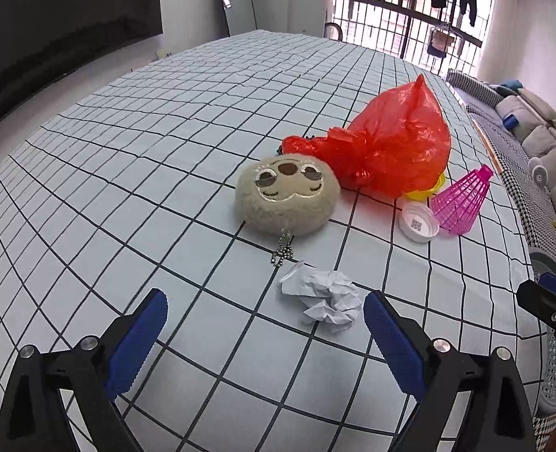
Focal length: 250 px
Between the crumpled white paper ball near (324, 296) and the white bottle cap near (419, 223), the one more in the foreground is the crumpled white paper ball.
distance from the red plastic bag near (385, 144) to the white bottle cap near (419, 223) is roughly 3.3in
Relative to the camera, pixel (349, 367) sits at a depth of 5.2in.
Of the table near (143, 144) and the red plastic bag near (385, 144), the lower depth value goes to the red plastic bag.
